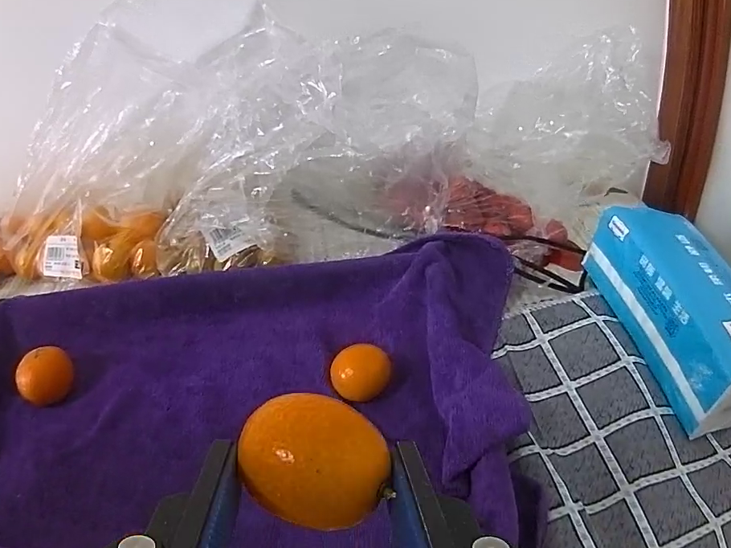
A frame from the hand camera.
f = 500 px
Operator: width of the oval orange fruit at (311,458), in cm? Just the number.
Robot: 3.4
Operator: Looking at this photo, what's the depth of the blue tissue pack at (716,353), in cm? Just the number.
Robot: 19.8
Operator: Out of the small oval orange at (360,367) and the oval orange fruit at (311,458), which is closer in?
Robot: oval orange fruit
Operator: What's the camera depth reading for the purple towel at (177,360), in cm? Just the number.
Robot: 31.7
